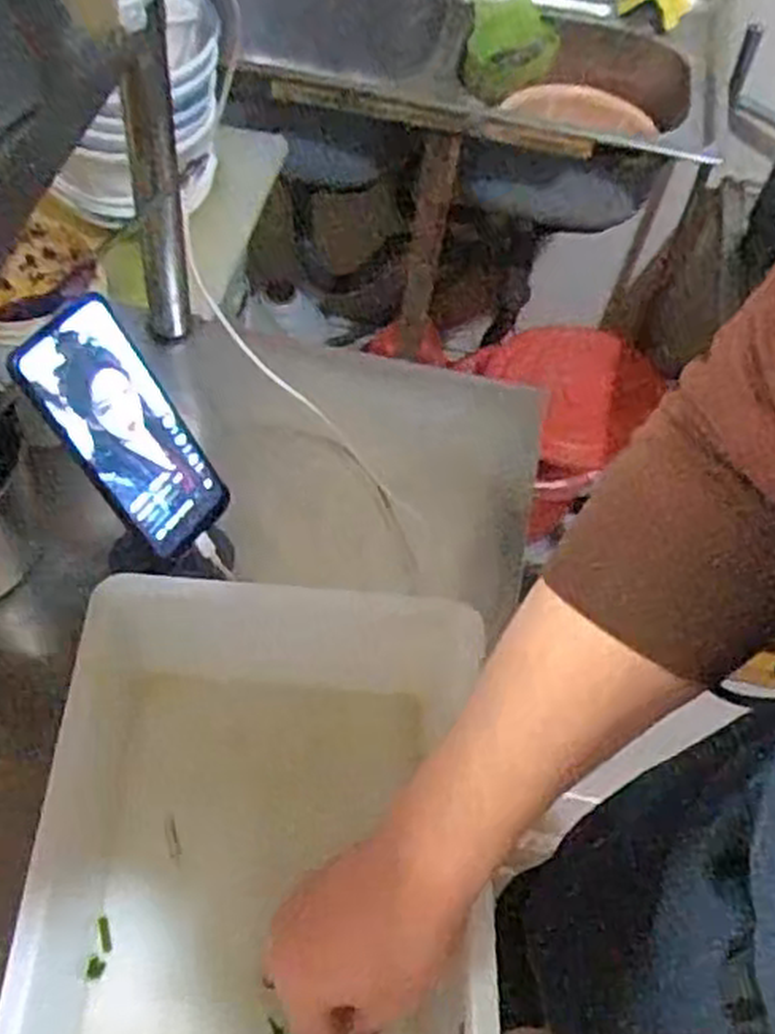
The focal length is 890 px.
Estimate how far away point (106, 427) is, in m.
0.56
